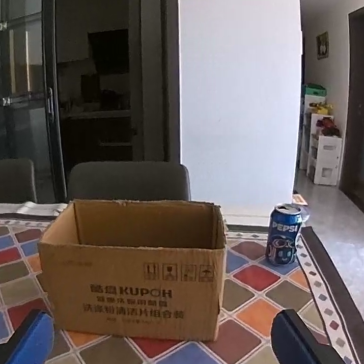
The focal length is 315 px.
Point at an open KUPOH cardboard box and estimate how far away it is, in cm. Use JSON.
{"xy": [132, 275], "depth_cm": 36.7}
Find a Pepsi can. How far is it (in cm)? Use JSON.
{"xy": [284, 234], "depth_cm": 54.5}
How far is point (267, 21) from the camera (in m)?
1.203
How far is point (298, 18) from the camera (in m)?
1.166
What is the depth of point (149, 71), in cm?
157.3
